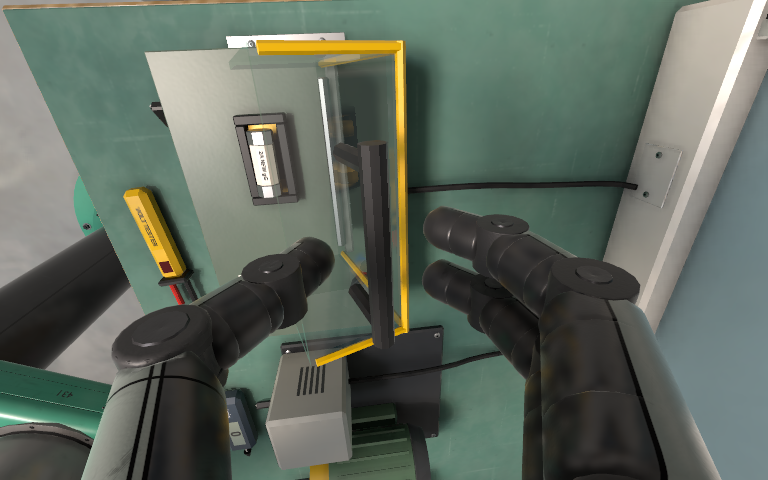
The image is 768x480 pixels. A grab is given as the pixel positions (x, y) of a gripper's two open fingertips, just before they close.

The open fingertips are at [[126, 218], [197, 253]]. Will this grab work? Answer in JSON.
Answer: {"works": true}

